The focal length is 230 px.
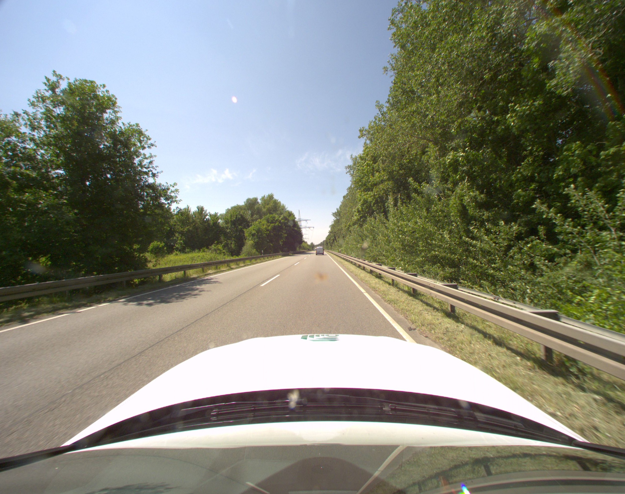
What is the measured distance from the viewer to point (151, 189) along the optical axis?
37.1 ft

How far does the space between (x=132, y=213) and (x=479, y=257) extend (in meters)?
13.7

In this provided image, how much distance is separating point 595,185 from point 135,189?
1717 cm

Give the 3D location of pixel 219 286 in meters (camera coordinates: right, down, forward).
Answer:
(-4.01, 1.65, 9.60)

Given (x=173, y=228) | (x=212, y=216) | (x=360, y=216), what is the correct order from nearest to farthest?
(x=173, y=228)
(x=360, y=216)
(x=212, y=216)

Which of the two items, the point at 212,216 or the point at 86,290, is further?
the point at 212,216

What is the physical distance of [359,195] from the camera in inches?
995

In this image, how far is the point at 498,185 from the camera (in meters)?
9.38

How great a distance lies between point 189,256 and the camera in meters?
47.5

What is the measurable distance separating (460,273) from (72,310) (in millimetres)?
12194

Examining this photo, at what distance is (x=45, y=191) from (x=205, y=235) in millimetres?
49427

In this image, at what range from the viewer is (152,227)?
42.0 feet

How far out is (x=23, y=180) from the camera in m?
8.13

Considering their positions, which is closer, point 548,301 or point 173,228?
point 548,301

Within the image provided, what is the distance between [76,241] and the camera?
8.93m

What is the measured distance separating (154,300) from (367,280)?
7.69 m

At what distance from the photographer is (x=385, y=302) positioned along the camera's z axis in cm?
623

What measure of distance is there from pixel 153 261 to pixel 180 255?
41.7 m

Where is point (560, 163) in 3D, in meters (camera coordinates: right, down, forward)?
(7.21, -2.40, 6.90)

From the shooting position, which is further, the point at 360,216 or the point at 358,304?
the point at 360,216

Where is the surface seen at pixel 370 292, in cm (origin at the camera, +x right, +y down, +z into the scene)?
(174, 152, 762)

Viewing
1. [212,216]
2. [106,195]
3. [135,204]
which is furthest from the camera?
[212,216]

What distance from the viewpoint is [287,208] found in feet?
226
